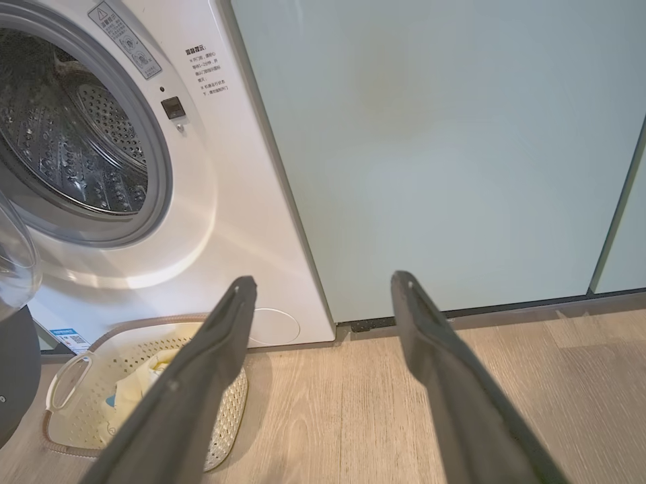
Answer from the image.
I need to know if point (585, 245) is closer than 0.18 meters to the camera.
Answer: no
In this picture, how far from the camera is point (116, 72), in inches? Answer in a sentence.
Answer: The distance between the lens and point (116, 72) is 13.9 inches.
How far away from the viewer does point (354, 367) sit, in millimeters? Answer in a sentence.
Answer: Point (354, 367) has a depth from the camera of 588 millimeters.
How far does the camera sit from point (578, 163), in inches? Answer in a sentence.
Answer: The estimated depth of point (578, 163) from the camera is 14.7 inches.
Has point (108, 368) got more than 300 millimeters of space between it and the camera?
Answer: yes
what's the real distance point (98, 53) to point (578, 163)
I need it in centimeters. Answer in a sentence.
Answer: The direct distance between point (98, 53) and point (578, 163) works out to 55.1 centimeters.
